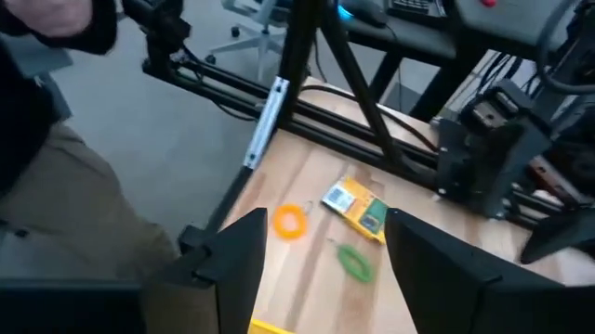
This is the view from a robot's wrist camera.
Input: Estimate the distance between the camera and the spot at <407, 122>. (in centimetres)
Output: 64.1 cm.
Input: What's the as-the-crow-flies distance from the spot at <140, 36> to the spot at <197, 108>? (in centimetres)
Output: 71.6 cm.
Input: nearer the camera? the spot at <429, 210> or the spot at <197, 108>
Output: The spot at <429, 210>.
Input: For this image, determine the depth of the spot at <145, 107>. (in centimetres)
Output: 158.1 cm.
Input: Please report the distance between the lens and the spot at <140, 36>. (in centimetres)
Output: 189.9 cm.
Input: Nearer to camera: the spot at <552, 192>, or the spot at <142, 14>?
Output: The spot at <552, 192>.
